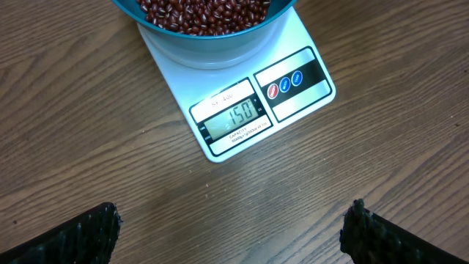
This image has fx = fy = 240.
For a 4 cm opening, is the display at [239, 114] narrow enough? Answer yes or no. yes
Please determine how far apart the display at [239, 114] and the white scale at [242, 100] are. Measure in centimeters. 1.4
Estimate the physical length of the display at [239, 114] from the picture. Measure in centimeters. 5.1
Along the viewing direction, how far away is the display at [239, 114]? Measure in centimeters. 23.7
